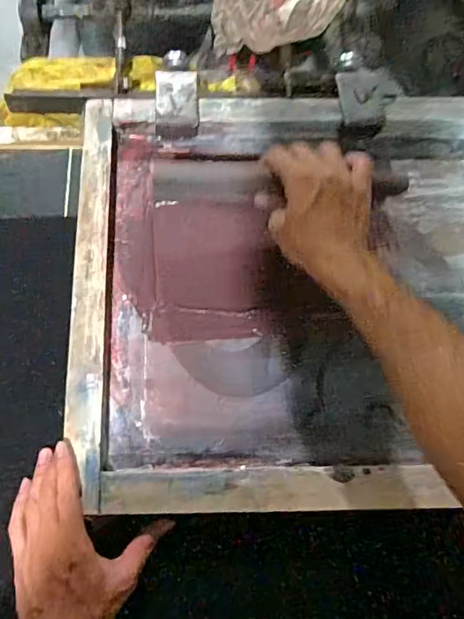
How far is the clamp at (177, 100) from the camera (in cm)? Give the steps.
Endpoints: (177, 50), (177, 139)
Physical size ~ 11.4 cm
Apparent size = 139 - 50 = 89 px
Focal length ~ 510 px
Depth = focal length * physical size / apparent size = 510 * 11.4 / 89 = 65.3 cm
